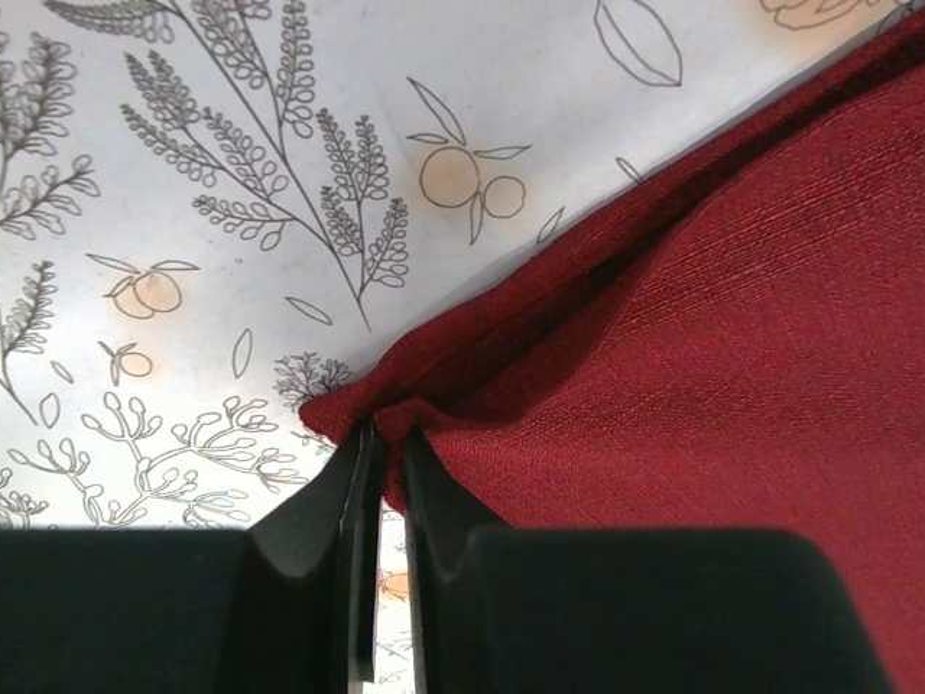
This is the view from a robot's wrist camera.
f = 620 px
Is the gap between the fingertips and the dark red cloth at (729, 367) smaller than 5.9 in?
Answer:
Yes
